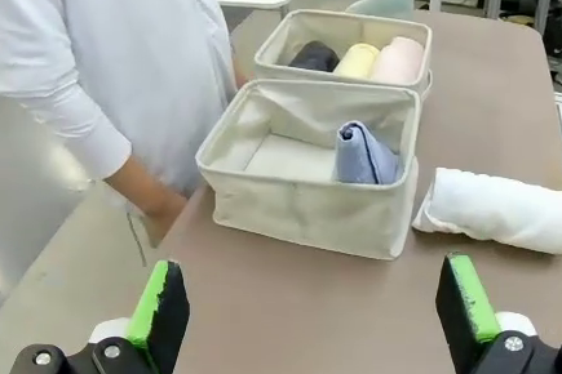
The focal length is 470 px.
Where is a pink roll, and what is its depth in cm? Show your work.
Position in the image: (398, 63)
Endpoints: (378, 57), (422, 65)
Span in the image = √((422 − 378)² + (65 − 57)²) = 45 px
Physical span ≈ 8.2 cm
Distance from the camera = focal length × physical span ÷ span in the image = 470 × 8.2 ÷ 45 = 85.6 cm
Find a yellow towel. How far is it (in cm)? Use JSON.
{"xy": [358, 61], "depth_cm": 83.6}
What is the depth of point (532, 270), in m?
0.58
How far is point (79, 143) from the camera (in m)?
0.63
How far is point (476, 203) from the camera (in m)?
0.58
